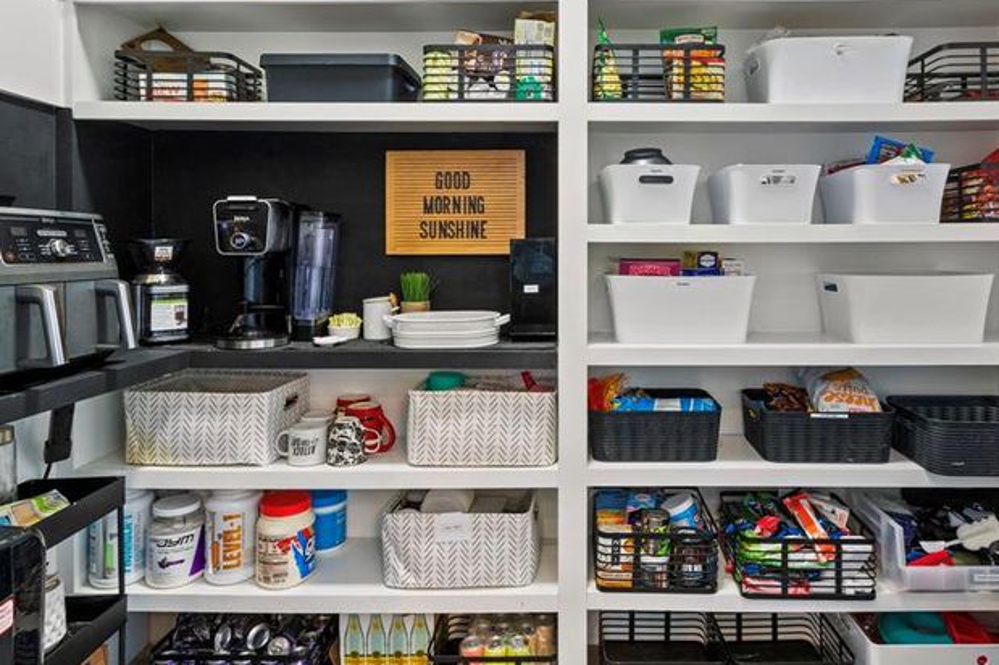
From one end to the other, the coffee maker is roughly 1.2 feet.
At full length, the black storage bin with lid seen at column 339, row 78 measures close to 1.2 feet.
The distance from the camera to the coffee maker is 6.3 feet.
